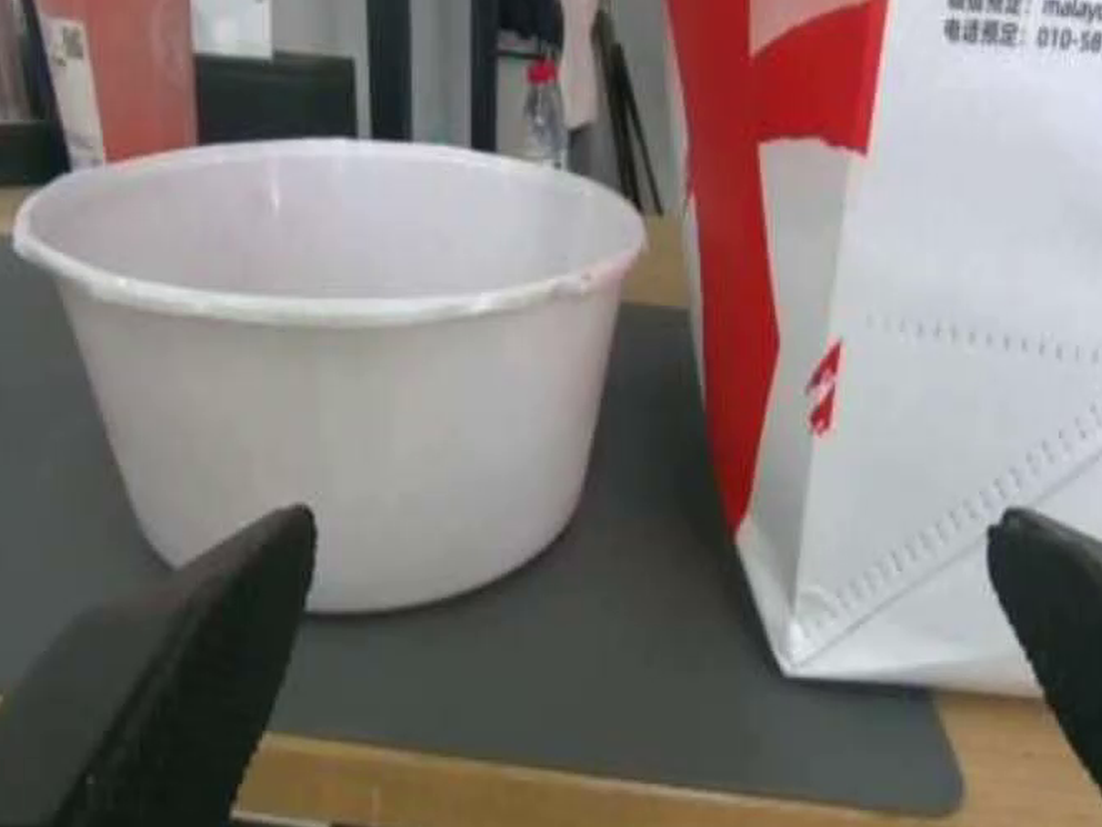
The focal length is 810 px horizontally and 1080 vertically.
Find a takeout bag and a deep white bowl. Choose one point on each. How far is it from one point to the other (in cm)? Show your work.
Takeout bag: at (1046, 303), depth ≈ 27.1 cm
Deep white bowl: at (334, 347), depth ≈ 26.4 cm
Gap in the image plane ≈ 23.9 cm
Depth gap = 27.1 − 26.4 = 0.7 cm
Total distance = √(gap in the image plane² + depth gap²) = √(23.9² + 0.7²) = 23.9 cm
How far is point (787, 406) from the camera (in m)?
0.297
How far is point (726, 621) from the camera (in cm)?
34.7
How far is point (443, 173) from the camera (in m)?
0.461
